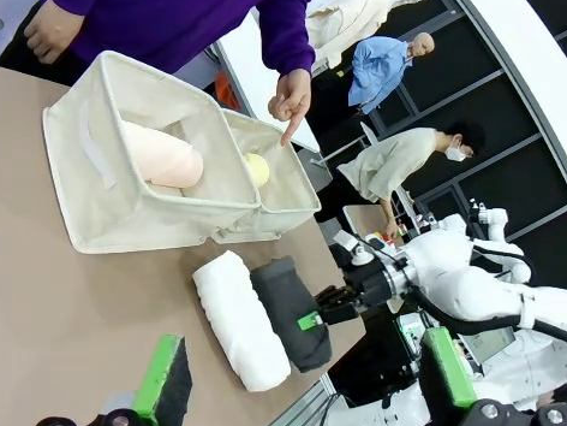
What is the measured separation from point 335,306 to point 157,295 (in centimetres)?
31.5

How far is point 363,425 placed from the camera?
992mm

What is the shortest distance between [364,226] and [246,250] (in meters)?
1.44

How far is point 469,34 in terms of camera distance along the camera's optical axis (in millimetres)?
4042

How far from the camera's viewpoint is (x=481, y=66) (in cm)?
399.8

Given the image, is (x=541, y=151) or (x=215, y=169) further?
(x=541, y=151)

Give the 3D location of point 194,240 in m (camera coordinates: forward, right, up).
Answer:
(0.692, -0.144, -0.043)

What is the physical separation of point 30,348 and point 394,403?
880mm

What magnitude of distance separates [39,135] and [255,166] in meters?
0.50

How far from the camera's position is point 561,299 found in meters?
0.66

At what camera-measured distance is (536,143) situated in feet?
12.28

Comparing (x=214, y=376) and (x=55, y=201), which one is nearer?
(x=55, y=201)

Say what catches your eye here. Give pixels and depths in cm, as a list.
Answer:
- white towel (240, 319): 61.6 cm

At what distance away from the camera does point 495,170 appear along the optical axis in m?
3.93

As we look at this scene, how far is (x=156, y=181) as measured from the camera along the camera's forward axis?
25.89 inches

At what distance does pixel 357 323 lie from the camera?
1.18 m

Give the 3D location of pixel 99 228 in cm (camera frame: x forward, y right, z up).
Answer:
(48.8, -22.0, -1.7)

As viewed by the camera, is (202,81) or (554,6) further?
(554,6)
